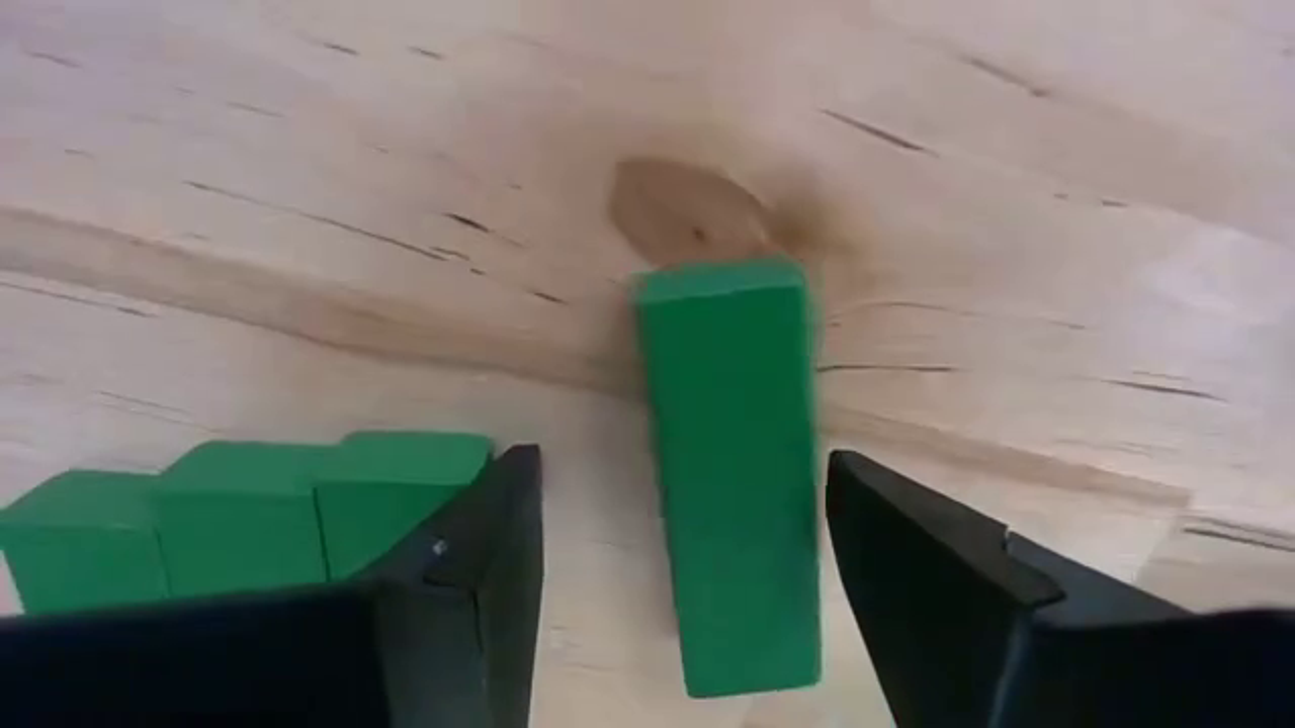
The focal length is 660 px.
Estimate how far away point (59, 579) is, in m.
0.097
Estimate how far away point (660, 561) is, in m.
0.122
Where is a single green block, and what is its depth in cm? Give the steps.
Location: (733, 476)
Endpoints: (661, 486), (817, 468)
Size in pixels = sqrt((817 - 661)^2 + (486 - 468)^2) = 157 px
Real size ≈ 2.4 cm
Distance from the camera = focal length * real size / size in pixels = 660 * 2.4 / 157 = 10.1 cm
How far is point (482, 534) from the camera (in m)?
0.072
